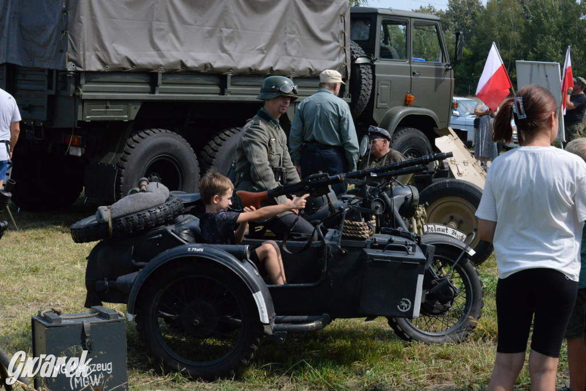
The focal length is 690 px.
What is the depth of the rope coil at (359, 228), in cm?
412.1
